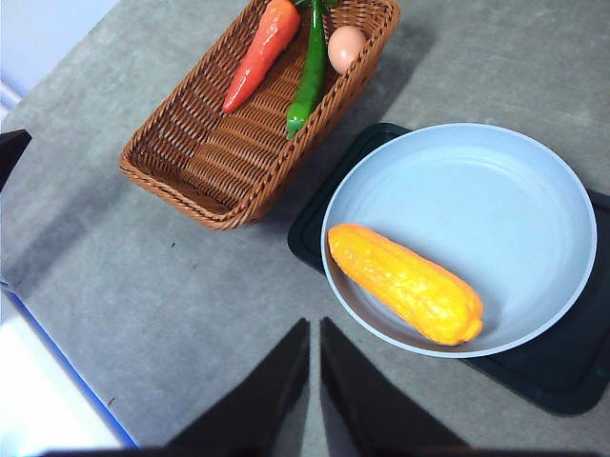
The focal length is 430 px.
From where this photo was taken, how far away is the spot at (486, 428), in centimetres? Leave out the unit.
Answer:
28.7
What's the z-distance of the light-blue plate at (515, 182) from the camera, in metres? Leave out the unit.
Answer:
0.350
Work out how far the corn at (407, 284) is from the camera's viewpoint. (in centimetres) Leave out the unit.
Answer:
29.8
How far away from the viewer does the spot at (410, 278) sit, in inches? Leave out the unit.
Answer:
11.7
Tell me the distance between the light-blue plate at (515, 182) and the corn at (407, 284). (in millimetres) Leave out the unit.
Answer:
135
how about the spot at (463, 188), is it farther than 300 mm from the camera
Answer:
Yes.
